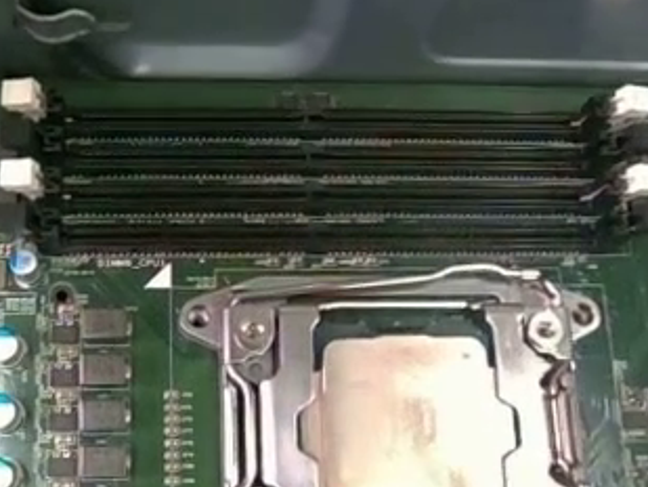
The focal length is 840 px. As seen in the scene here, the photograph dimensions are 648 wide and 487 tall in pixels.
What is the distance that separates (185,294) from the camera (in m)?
0.197

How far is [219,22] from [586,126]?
0.096m

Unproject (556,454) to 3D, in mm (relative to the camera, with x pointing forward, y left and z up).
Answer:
(193, -53, -48)

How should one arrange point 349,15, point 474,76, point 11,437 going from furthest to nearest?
point 474,76 → point 349,15 → point 11,437

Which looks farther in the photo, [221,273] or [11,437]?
[221,273]

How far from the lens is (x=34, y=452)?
7.05 inches

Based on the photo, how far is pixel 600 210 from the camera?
0.213 m

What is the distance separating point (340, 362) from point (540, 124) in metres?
0.083

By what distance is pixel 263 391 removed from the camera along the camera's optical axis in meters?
0.187

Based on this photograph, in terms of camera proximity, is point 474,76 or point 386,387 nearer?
point 386,387

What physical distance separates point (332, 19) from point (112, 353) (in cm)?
9.4

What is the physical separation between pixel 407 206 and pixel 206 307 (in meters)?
0.056

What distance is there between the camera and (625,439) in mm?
203

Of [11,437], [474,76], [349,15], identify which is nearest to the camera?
[11,437]

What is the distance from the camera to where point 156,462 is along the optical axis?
18.3 centimetres

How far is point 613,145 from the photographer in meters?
0.212

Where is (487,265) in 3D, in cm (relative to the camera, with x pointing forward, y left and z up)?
(20.5, -3.9, -0.6)

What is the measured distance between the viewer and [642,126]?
8.24 inches

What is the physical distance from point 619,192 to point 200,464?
118 mm

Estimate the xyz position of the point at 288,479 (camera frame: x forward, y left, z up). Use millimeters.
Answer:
(181, 8, -52)

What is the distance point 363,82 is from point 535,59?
4.4cm

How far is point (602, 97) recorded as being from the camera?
0.215 metres

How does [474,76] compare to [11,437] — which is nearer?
[11,437]
